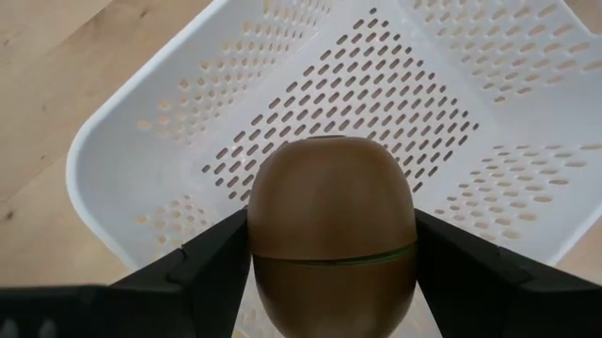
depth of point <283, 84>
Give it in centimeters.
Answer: 18.1 cm.
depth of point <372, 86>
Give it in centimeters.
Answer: 18.7 cm.
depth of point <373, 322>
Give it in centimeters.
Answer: 8.2 cm.
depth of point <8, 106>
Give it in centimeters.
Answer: 17.2 cm.
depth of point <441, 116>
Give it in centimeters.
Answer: 19.4 cm.
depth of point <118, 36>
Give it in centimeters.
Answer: 17.8 cm.
